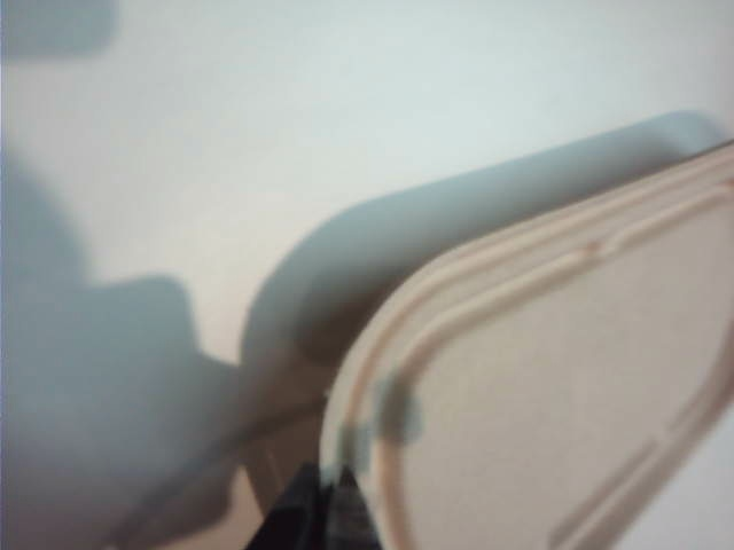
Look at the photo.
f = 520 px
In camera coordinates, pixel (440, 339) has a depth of 13.2 cm.
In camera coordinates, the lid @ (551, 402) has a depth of 16.1 cm.
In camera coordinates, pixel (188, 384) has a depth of 11.8 cm.
